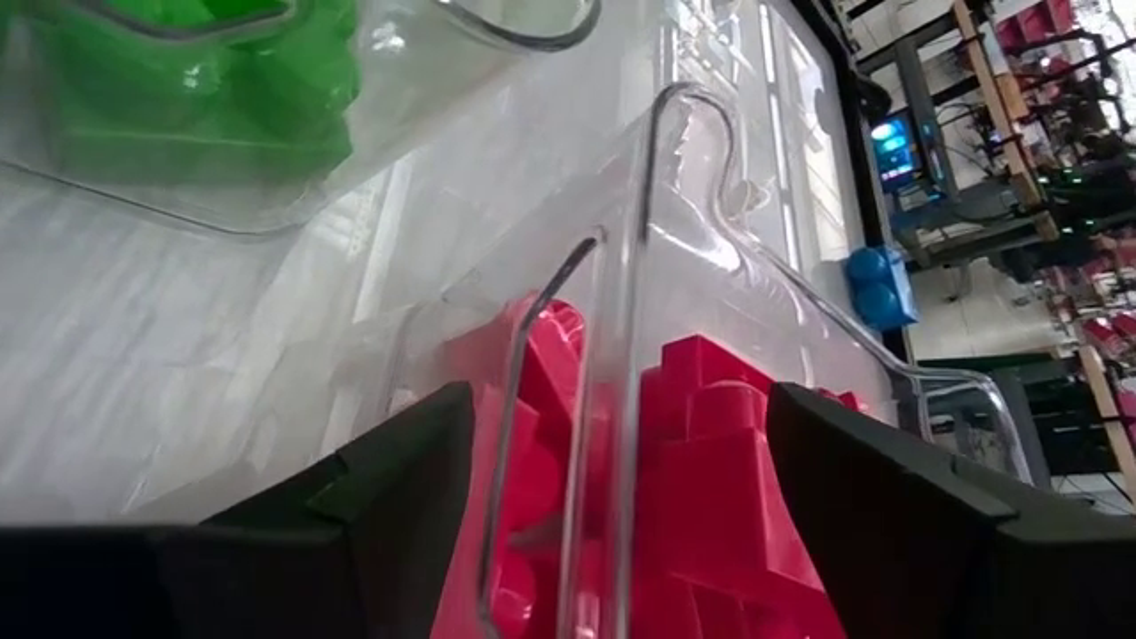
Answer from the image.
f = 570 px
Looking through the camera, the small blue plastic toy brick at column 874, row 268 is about 47.5 centimetres away.
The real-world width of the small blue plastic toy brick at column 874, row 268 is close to 4.6 centimetres.
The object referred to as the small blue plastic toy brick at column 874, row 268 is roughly 7.0 centimetres long.
